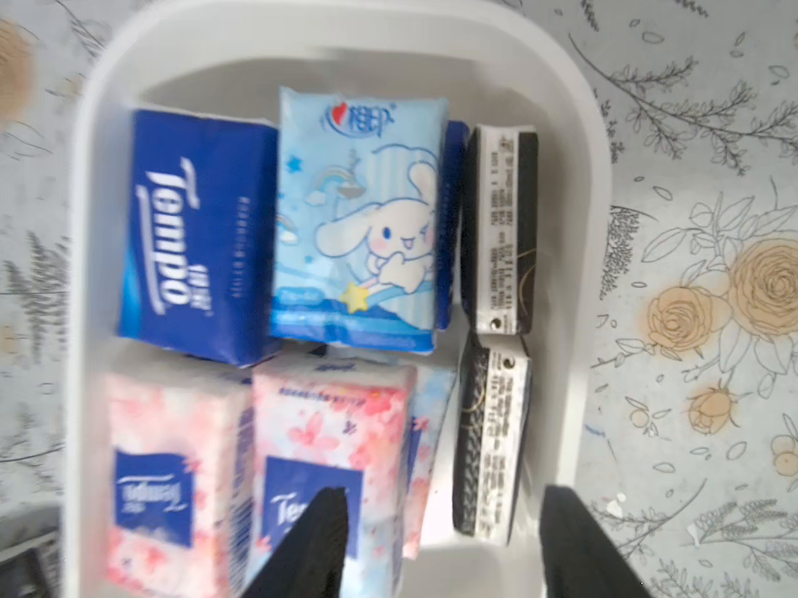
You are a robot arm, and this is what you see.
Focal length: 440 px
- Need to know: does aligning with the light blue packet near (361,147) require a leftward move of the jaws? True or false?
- True.
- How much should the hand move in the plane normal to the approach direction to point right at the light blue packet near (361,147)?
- 2.5 cm to the left, 5.9 cm up.
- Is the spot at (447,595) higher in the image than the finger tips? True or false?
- False.
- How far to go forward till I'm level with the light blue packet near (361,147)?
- 6.5 cm.
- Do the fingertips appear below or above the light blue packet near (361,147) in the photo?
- Below.
